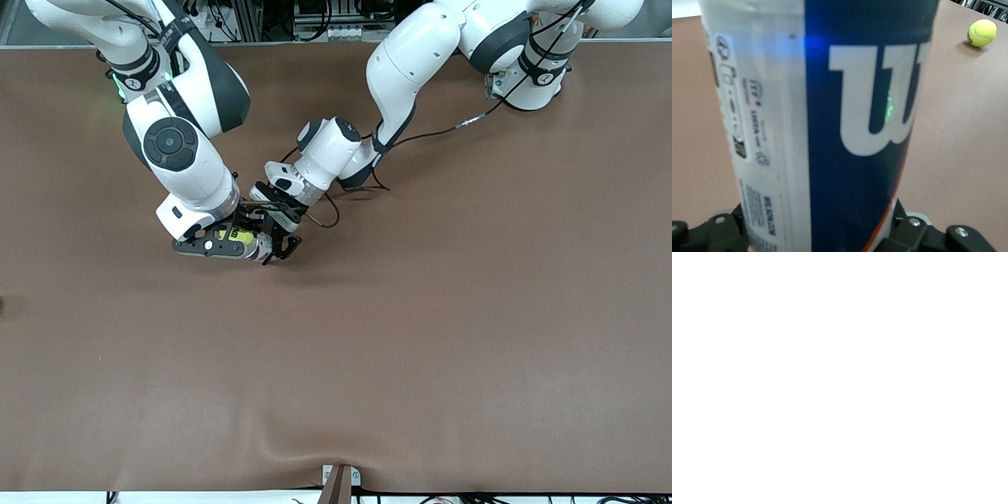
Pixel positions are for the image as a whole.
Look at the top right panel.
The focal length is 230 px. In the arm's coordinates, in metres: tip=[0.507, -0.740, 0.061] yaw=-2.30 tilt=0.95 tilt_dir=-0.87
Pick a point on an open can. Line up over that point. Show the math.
Open can: at (824, 108)
Spot straight below the gripper: (814, 236)
Gap right in the image ≈ -0.014 m (measured parallel to the ground, though from here the point appears right of the landing spot)
Gap up in the image ≈ -0.033 m (measured parallel to the ground, though from here the point appears above the landing spot)
Image right, in the arm's axes = (cos(yaw), sin(yaw)) = (cos(-2.30), sin(-2.30)) = (-0.666, -0.746)
Image up, in the arm's axes = (-sin(yaw), cos(yaw)) = (0.746, -0.666)
Move = gap right · image right + gap up · image up = -0.014 · (-0.666, -0.746) + (-0.033) · (0.746, -0.666) = (-0.015, 0.032) m
Target = tip + move = (0.507, -0.740) + (-0.015, 0.032) = (0.492, -0.708) m
Length of the move = √((-0.015)² + 0.032²) = 0.035 m
Lined up to begin with (within 0.02 m)? 0.035 ≥ 0.02, so no
